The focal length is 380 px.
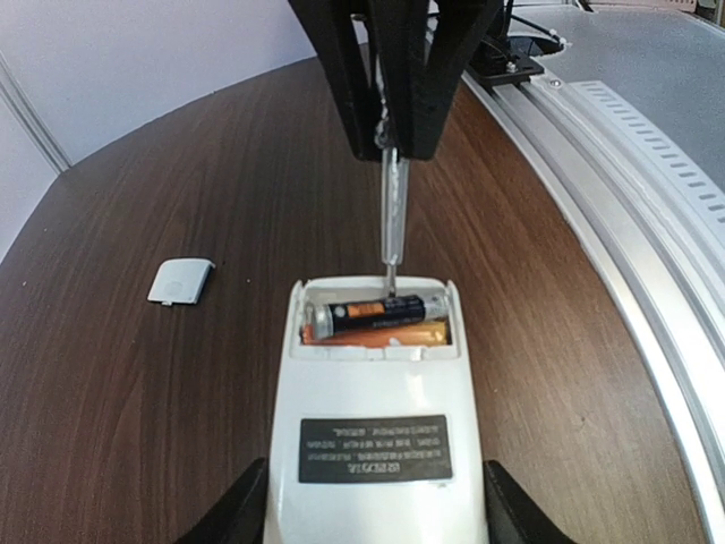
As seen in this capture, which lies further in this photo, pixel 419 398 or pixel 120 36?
pixel 120 36

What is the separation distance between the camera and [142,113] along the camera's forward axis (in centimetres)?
53.9

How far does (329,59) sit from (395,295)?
75mm

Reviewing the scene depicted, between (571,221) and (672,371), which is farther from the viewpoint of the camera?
(571,221)

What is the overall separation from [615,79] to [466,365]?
1.180ft

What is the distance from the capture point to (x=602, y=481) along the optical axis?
118mm

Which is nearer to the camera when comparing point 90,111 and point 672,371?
point 672,371

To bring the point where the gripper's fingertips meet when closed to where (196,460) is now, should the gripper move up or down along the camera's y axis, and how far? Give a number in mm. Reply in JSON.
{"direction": "down", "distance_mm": 35}

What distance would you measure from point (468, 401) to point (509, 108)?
279 mm

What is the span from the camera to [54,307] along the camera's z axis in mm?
277

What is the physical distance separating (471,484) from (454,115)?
0.29 m

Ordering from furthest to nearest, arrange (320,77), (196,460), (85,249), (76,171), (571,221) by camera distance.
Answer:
(76,171) > (320,77) > (85,249) > (571,221) > (196,460)

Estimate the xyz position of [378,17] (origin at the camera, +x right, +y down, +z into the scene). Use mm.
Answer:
(2, -67, 81)

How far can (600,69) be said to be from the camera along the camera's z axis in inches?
12.00

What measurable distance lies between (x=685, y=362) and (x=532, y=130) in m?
0.20

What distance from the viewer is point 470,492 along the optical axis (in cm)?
7.8

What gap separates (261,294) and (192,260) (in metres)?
0.07

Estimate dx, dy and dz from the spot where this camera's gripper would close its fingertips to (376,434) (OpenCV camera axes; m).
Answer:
(0.000, -0.016, -0.005)

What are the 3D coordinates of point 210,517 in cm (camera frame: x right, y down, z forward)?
(-3.3, 4.8, 6.3)

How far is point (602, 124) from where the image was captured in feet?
0.81

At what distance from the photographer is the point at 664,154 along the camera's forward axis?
21.3cm

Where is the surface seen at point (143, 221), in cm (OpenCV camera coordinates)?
(-21.7, -5.8, 31.6)

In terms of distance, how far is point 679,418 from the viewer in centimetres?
12.1

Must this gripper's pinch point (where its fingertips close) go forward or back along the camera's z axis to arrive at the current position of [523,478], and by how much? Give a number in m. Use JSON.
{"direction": "forward", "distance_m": 0.035}

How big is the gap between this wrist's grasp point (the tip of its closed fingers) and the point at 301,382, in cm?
3.3

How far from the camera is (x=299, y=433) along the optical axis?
8.8 cm

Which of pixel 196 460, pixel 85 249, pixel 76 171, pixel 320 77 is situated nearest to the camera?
pixel 196 460
